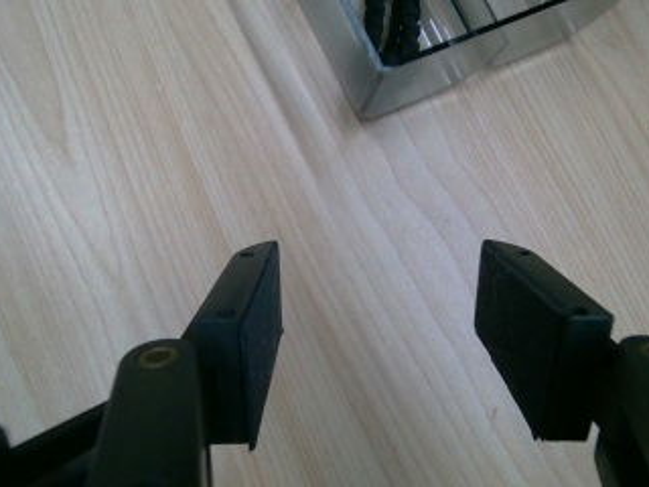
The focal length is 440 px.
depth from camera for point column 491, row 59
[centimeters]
17.3 centimeters

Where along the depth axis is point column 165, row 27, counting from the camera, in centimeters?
16.8 centimeters

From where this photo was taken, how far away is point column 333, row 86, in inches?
6.9 inches

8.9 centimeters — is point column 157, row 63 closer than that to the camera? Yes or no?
no

